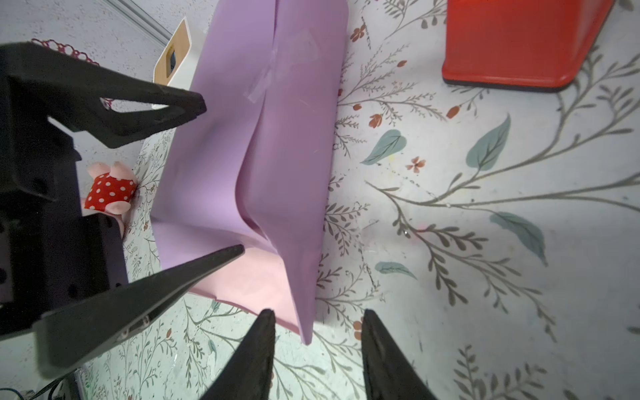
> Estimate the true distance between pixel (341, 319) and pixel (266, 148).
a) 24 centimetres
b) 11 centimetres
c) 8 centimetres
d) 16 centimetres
b)
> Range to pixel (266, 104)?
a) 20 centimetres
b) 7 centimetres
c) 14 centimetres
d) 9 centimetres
c)
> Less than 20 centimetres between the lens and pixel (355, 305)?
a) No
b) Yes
b)
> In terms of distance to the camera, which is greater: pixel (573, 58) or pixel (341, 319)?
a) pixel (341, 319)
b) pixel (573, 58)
a)
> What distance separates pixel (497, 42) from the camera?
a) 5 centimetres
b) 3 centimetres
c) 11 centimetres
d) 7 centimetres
c)
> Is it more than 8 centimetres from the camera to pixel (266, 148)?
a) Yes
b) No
a)
